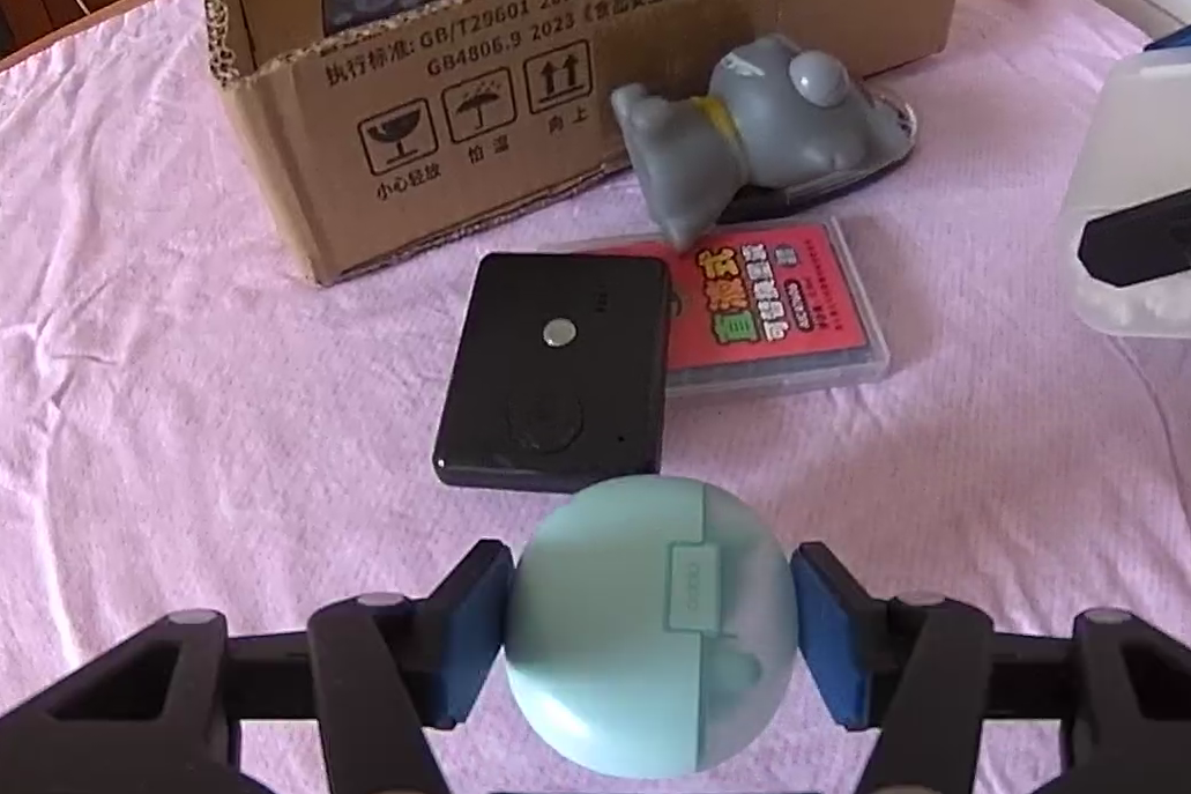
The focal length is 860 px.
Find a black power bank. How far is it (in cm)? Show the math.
Position in the image: (557, 375)
Endpoints: (455, 365), (664, 378)
Size in pixels = √((664 - 455)² + (378 - 365)²) = 209 px
Real size ≈ 5.0 cm
Distance from the camera = focal length × real size / size in pixels = 860 × 5.0 / 209 = 20.6 cm
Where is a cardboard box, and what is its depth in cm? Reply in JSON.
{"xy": [429, 124], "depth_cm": 22.1}
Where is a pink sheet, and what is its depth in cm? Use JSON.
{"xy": [114, 410], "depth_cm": 21.8}
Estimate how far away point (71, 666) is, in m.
0.170
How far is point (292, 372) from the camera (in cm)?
22.6
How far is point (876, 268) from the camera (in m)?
0.247
